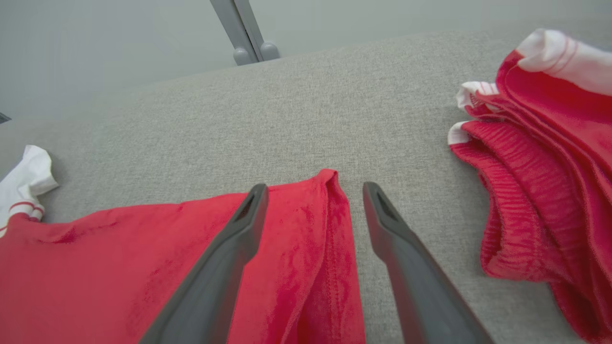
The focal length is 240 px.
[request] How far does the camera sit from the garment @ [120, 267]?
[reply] 15.7cm
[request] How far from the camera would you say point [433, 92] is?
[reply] 19.6cm
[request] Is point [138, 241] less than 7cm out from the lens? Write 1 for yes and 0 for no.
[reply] 0
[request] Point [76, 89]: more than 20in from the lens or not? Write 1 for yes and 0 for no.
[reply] 1
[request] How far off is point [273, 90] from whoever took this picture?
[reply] 24.3cm
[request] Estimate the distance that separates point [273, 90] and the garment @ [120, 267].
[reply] 19.7cm
